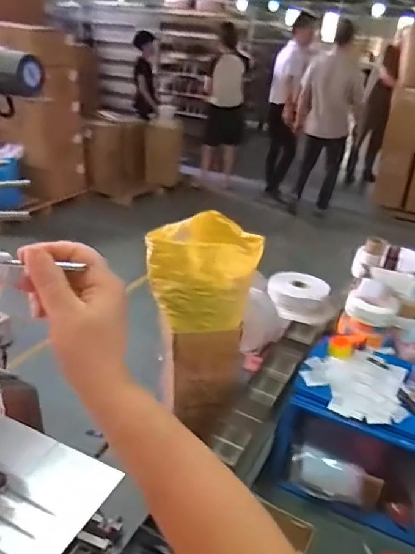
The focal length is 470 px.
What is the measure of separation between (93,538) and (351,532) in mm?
911

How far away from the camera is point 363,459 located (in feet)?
5.985

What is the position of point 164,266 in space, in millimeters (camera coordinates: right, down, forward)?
(-149, -32, 1621)

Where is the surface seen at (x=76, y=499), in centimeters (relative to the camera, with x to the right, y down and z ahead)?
(-20.8, 35.2, 71.4)

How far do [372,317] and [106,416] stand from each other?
170.0cm

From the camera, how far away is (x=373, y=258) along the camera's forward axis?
2405 millimetres

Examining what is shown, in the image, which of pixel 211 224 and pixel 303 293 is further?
pixel 303 293

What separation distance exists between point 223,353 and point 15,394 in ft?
3.073

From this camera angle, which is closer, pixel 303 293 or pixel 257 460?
pixel 257 460

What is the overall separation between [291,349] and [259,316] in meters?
0.394

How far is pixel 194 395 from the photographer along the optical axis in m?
1.720

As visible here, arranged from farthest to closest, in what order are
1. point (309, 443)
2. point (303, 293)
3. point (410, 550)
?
point (303, 293), point (309, 443), point (410, 550)

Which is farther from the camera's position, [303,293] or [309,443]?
[303,293]

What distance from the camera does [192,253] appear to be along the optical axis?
1582 millimetres

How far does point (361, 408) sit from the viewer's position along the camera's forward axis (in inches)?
61.09

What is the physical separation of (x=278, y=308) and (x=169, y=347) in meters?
0.979

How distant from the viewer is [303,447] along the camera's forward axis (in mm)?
1663

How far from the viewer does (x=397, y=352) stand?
1852 mm

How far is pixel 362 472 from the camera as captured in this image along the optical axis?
61.15 inches

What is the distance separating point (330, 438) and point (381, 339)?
0.459m

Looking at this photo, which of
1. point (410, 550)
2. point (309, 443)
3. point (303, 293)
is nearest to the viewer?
point (410, 550)

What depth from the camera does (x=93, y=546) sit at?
42.91 inches

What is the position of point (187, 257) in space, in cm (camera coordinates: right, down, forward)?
(-6.6, -6.5, 158.8)
